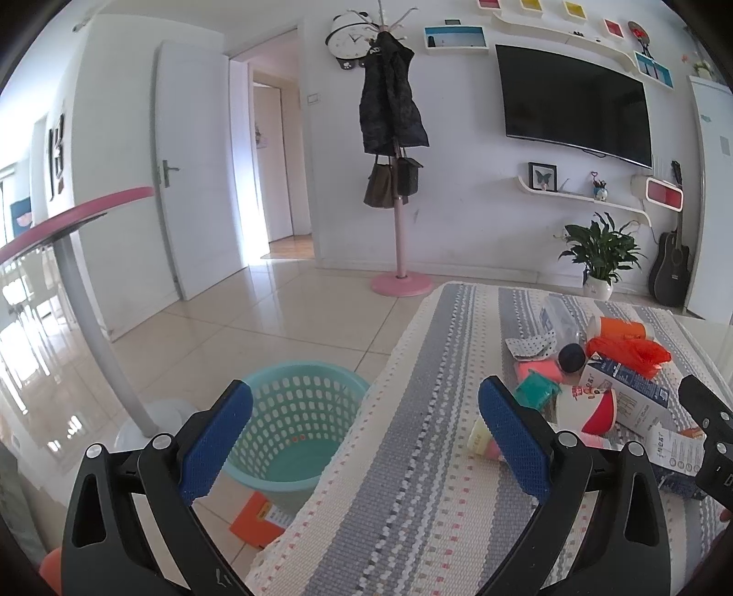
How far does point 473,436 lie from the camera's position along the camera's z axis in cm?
25.2

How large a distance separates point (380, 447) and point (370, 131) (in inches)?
52.08

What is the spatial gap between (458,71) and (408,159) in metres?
0.723

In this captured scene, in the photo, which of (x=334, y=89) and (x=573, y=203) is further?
(x=334, y=89)

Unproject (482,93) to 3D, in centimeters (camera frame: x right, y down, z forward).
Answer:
(68.6, -123.9, 122.7)

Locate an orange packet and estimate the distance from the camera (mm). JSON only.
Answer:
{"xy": [259, 523], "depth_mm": 412}

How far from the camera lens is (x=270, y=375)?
1.615 feet

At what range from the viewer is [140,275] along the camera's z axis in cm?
142.2

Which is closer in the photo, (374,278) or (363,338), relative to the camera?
(363,338)

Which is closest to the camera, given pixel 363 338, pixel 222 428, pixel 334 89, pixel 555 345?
pixel 222 428

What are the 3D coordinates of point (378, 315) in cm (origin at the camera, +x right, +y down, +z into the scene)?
(5.8, 6.1, 137.6)

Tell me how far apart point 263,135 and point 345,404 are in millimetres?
3266

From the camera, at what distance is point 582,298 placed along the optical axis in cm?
51.5

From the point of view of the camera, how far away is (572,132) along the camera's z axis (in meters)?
1.074

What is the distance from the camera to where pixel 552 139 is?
1148 millimetres

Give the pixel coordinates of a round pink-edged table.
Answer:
(87, 216)

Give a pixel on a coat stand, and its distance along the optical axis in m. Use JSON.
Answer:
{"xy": [399, 237], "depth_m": 1.573}

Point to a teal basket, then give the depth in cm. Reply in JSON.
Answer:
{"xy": [298, 413], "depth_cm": 53.4}

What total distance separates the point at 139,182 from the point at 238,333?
127.8cm

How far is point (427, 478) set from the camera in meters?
0.221

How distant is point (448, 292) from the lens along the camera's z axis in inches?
23.05
